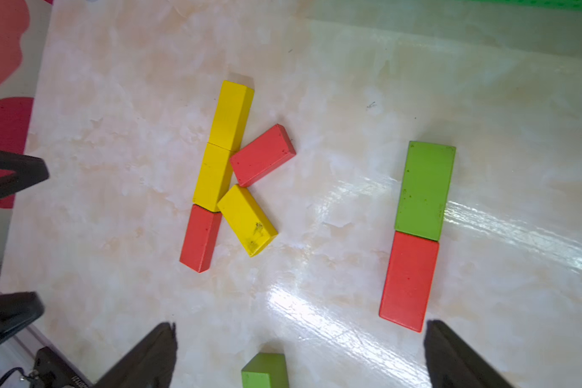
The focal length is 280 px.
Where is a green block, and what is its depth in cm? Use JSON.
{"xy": [425, 192], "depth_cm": 19.6}
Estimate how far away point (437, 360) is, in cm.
8.7
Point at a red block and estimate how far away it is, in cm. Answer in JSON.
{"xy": [410, 280], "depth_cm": 19.9}
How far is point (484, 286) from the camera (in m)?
0.208
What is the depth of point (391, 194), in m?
0.234
